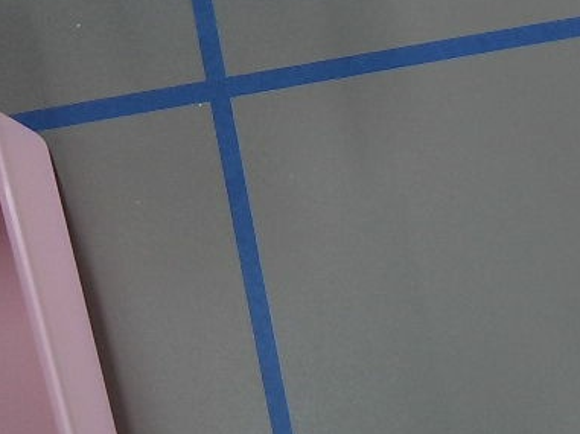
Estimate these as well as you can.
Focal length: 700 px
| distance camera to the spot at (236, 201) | 35.2 cm. |
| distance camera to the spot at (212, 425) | 35.8 cm. |
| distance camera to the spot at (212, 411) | 35.8 cm. |
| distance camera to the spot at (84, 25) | 34.2 cm. |
